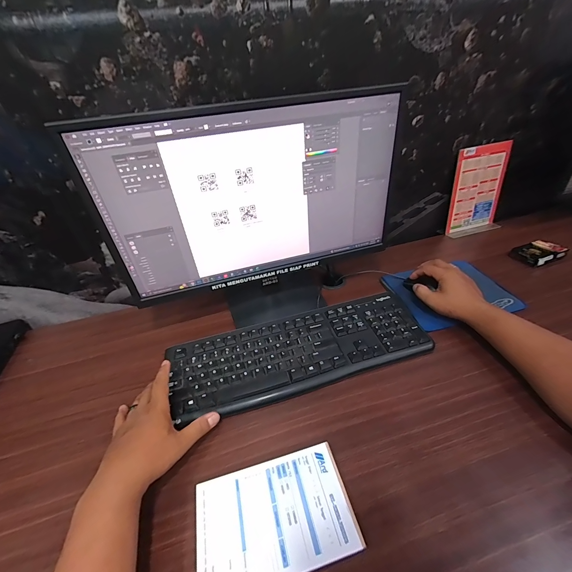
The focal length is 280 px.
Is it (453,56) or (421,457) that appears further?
(453,56)

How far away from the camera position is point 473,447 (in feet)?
1.151

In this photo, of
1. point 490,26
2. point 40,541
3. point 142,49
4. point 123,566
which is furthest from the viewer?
point 490,26

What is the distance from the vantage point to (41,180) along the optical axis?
47.7 centimetres

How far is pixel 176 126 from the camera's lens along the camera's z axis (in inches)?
14.85

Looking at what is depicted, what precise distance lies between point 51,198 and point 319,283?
527 mm

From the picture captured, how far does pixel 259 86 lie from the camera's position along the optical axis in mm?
483

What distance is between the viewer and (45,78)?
0.406 m

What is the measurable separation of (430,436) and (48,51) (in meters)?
0.739

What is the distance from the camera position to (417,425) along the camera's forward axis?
1.245 ft

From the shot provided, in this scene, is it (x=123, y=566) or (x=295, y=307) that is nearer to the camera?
(x=123, y=566)

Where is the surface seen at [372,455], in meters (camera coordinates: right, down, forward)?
(0.108, 0.214, 0.353)

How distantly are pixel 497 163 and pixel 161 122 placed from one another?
78.1cm

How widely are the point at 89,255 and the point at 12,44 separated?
12.84 inches

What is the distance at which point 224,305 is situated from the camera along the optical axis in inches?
24.14

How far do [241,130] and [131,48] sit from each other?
0.209 metres

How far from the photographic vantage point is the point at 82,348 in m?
0.545

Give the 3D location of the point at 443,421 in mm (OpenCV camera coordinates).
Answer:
(215, 184, 382)

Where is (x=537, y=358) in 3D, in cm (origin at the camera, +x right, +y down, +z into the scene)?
(35.2, 10.2, 39.3)

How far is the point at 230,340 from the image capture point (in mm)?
497

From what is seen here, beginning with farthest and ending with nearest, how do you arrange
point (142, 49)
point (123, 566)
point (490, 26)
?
point (490, 26), point (142, 49), point (123, 566)

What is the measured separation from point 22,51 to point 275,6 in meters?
0.366

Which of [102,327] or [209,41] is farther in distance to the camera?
[102,327]
